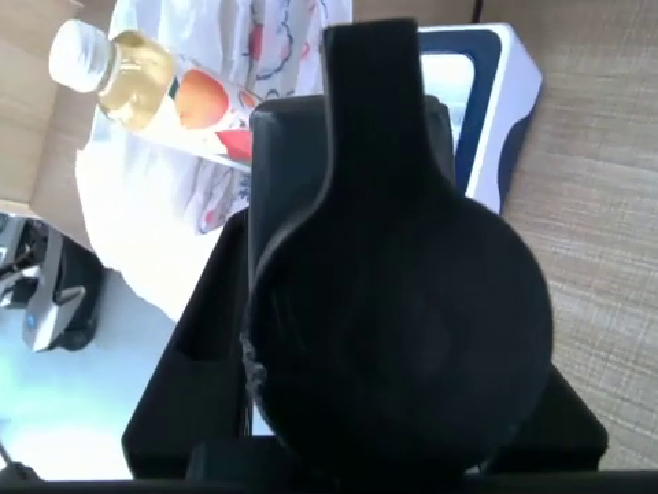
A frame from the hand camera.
### closest to cam between the bottle seen at (147,76) and the scanner seen at (506,103)?
The scanner.

### How far is the spot at pixel (141,166) from me, looking through this camera in cm? A rough figure will do.
43 centimetres.

### Which would the camera see as farther away: the spot at pixel (80,128) or the spot at pixel (605,364)?
The spot at pixel (80,128).

### The spot at pixel (263,44) is less than 25 centimetres from camera, true? Reply YES or NO.
NO.

### Report the depth value at the spot at pixel (70,442). I need it in cm. A rough figure will do.
189 centimetres.

### Can you tell how far the spot at pixel (80,379) is from the camera in cm? A rough figure will do.
192 centimetres.

### Report the depth value at the spot at pixel (192,339). I need it in cm. A rough figure will do.
8 centimetres.

### Quick check: how far is the bottle seen at (147,76) from the scanner seen at (506,103) in cm? A rough figure will do.
21 centimetres.

